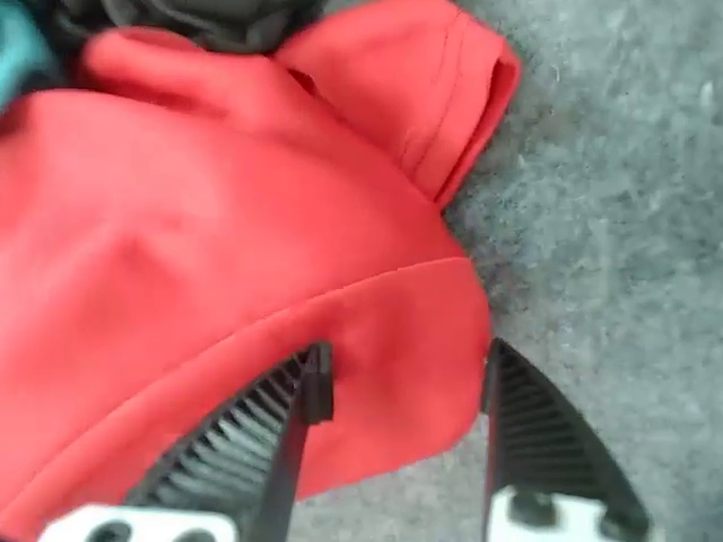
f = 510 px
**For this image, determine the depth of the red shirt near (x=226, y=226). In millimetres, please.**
116

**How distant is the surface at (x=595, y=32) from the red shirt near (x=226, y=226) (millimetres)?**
125

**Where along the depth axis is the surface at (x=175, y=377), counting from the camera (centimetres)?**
10.6

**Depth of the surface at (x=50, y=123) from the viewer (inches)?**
5.0

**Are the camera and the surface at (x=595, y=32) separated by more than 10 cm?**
yes

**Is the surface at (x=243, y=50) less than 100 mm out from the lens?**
no

